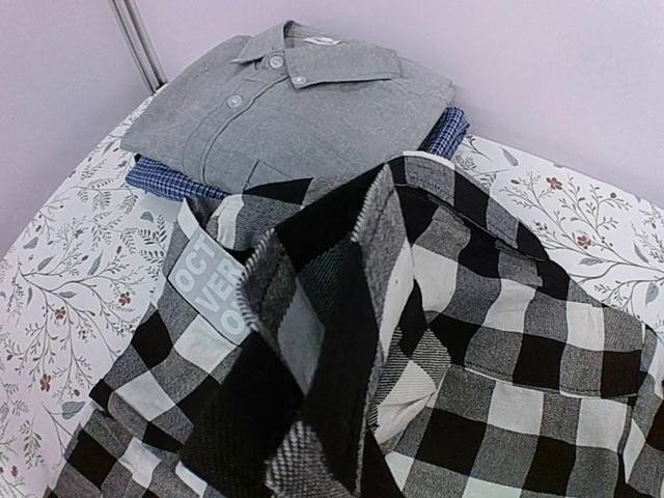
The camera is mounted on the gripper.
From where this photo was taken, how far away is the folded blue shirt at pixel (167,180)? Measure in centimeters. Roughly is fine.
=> 28
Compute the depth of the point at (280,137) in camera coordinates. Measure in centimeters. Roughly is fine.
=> 24
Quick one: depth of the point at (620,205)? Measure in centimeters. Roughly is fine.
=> 30
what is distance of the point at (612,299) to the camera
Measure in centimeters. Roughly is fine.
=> 25
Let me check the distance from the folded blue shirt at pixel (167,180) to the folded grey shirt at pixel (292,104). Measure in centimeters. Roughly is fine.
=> 13
